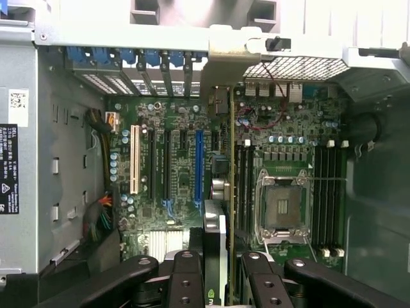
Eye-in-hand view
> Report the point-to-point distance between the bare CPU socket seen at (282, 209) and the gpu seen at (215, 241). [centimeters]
24.1
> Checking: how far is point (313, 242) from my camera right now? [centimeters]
34.5
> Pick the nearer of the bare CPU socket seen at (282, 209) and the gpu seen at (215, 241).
gpu
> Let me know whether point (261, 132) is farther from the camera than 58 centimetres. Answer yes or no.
no
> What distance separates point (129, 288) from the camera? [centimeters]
8.9
